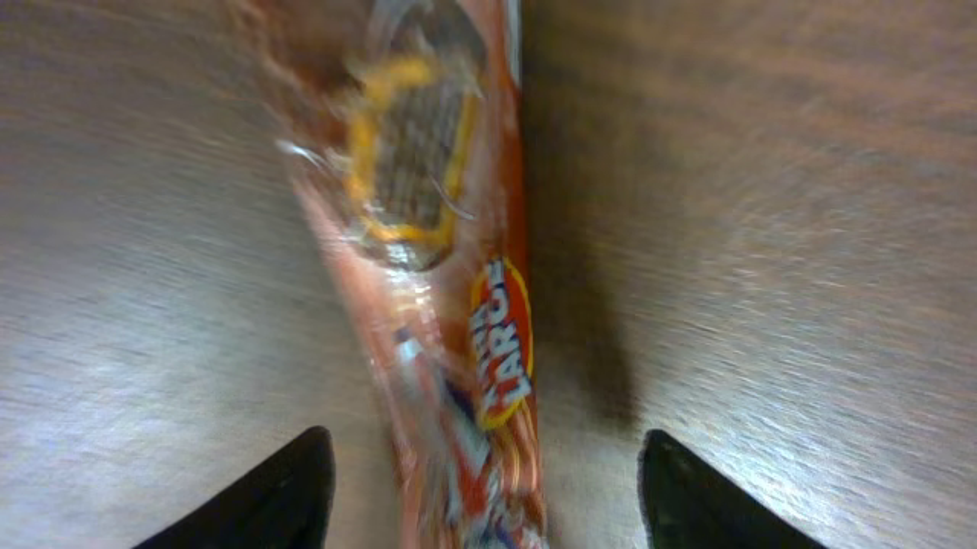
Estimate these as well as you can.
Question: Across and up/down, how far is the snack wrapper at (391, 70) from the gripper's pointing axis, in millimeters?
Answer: Left by 15 millimeters, up by 68 millimeters.

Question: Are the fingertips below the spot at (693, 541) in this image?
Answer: No.

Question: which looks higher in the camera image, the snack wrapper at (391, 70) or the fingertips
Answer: The snack wrapper at (391, 70).

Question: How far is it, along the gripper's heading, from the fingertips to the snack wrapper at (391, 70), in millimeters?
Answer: Approximately 16 millimeters.

